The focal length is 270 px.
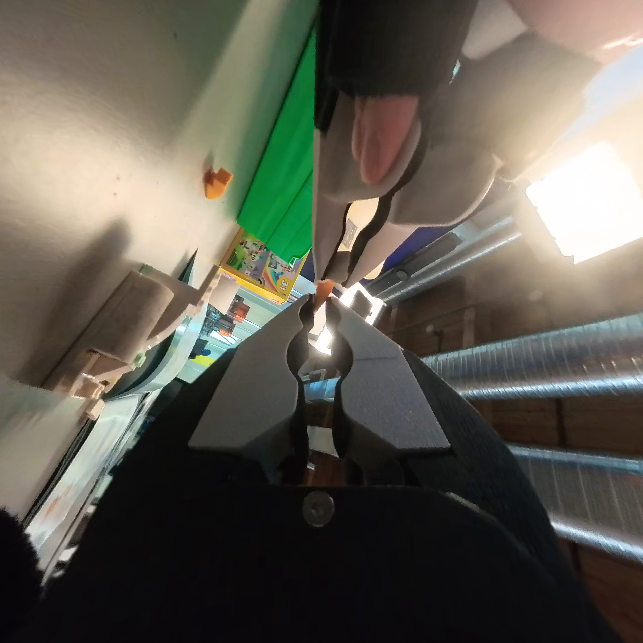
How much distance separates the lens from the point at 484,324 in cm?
294.6

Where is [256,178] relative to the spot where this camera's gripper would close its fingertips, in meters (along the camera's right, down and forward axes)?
(-0.075, -0.152, 0.159)

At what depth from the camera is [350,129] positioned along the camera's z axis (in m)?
0.101

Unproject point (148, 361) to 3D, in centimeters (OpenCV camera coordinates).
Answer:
(-11.7, 2.7, 18.2)

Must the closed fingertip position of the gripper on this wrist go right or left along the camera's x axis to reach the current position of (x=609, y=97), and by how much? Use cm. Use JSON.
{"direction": "right", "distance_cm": 207.4}

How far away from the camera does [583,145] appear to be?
31.68 inches

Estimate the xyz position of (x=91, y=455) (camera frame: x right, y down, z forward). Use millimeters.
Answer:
(-175, 102, 206)

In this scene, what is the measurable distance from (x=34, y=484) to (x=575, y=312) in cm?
315.4

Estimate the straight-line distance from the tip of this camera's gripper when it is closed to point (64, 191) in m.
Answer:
0.113

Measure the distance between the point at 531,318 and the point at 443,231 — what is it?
4.941 ft

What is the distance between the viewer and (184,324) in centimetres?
19.9

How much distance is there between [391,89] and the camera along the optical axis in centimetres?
6.9

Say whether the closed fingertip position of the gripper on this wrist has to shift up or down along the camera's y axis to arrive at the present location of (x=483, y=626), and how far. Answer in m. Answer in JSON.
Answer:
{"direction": "down", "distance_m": 0.056}

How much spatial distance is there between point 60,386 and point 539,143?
172 millimetres

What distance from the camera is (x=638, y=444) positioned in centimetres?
174.6

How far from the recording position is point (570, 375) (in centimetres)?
160.1

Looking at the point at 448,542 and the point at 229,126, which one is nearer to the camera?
the point at 448,542

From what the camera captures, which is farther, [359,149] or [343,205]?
[343,205]

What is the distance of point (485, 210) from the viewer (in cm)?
261.4

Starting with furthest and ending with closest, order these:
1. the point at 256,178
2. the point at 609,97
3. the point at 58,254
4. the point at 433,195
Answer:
the point at 609,97 → the point at 256,178 → the point at 433,195 → the point at 58,254

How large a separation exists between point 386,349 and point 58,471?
19.9 centimetres

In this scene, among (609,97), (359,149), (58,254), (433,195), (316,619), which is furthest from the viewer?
(609,97)

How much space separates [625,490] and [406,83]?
2.097 m

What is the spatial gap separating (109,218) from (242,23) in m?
0.078

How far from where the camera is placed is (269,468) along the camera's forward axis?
71 millimetres

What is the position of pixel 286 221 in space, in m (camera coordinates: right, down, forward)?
(-0.046, -0.129, 0.348)

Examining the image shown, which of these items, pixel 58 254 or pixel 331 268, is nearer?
pixel 58 254
